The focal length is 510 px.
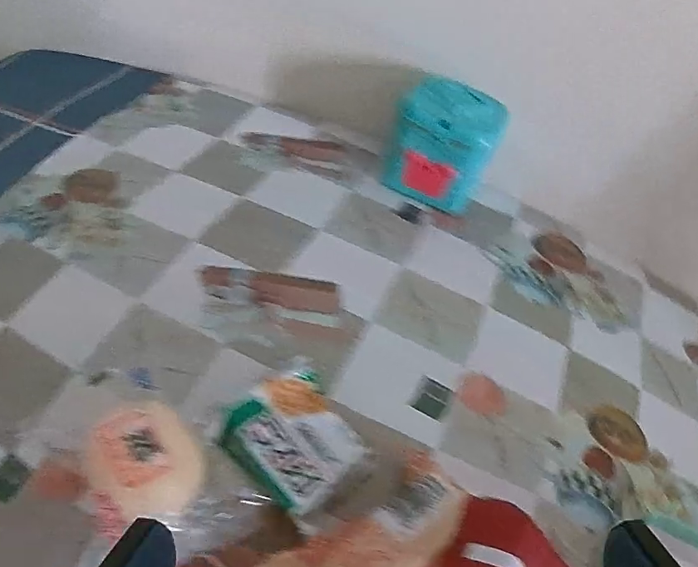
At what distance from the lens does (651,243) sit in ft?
1.39

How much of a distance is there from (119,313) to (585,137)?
0.39m

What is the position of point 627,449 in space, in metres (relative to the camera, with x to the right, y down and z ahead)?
(0.186, 0.105, 0.291)

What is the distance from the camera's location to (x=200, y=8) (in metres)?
0.46

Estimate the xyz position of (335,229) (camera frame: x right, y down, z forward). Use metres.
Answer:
(-0.010, -0.040, 0.378)

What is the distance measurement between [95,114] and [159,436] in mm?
374

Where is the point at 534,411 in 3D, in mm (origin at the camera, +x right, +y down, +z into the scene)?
(116, 78, 297)

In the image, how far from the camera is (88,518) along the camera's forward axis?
20.5cm

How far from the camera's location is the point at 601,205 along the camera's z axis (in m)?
0.43

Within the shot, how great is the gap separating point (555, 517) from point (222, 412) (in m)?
0.20

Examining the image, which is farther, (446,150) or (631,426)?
(446,150)

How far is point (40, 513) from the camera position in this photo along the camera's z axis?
0.654 ft

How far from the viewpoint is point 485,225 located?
42.1 centimetres

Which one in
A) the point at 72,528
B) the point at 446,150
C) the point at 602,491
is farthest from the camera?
the point at 446,150

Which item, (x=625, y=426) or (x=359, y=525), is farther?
(x=625, y=426)

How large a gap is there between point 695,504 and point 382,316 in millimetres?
257

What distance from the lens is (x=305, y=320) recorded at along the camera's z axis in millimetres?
313

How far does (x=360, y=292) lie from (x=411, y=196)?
0.409ft

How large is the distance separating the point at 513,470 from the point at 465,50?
336 mm

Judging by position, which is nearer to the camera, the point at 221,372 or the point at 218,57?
the point at 221,372

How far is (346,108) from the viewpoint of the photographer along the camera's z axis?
474 millimetres

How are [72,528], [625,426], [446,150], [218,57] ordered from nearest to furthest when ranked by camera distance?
[72,528] < [625,426] < [446,150] < [218,57]

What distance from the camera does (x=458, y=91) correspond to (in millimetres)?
389
